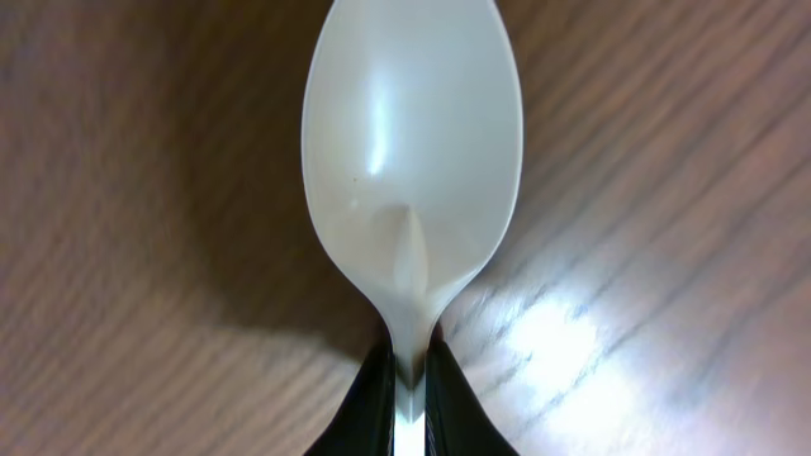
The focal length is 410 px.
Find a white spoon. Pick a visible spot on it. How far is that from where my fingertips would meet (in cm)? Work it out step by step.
Where the fingertips would meet: pixel (400, 377), depth ≈ 9.5 cm
White spoon: pixel (412, 122), depth ≈ 7.4 cm
Forward = object depth − fingertip depth = 7.4 − 9.5 = -2.1 cm
Right of the fingertips ≈ 0.2 cm
Down from the fingertips ≈ -5.4 cm
Distance = √(forward² + right² + down²) = √((-2.1)² + 0.2² + (-5.4)²) = 5.8 cm
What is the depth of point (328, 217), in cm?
8.0
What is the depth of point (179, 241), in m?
0.087
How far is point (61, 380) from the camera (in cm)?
10.2
